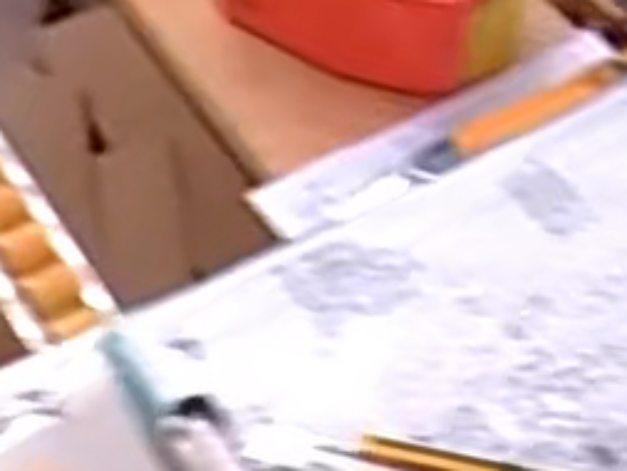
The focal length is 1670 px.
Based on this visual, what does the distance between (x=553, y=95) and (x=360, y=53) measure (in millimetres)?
106

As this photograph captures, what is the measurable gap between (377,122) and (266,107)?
5.9 centimetres

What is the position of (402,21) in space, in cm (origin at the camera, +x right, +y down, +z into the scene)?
(4.4, -10.8, 86.0)

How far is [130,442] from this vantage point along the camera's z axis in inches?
25.03

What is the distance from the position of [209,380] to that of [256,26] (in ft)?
0.915

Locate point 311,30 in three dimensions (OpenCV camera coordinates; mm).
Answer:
(-2, -107, 886)

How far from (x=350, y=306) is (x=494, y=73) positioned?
0.215m

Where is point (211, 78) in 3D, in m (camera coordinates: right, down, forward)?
(-0.055, -0.084, 0.898)

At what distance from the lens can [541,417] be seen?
2.217ft

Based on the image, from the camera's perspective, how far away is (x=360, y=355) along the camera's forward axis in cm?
69.0

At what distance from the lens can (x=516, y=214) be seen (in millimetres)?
744

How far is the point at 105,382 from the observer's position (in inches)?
25.41

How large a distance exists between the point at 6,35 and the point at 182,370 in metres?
0.907

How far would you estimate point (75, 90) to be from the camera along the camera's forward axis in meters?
1.545

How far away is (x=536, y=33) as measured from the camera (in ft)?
2.909

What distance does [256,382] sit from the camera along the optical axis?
0.679 metres

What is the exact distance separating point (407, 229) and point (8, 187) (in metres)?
0.201

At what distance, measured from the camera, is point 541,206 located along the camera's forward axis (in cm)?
74.7
